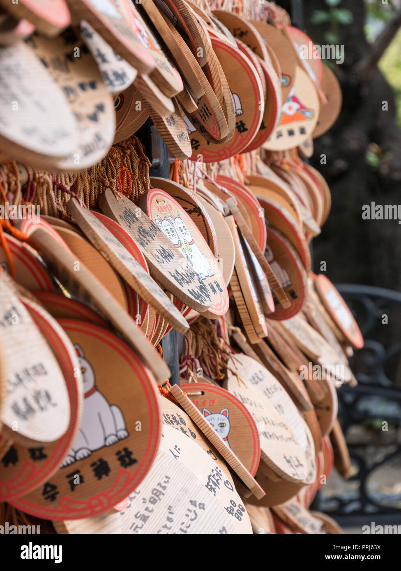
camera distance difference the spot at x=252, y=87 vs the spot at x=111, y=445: 20 cm
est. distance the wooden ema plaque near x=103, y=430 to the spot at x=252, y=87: 30 cm
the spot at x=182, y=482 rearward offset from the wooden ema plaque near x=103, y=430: 9 cm
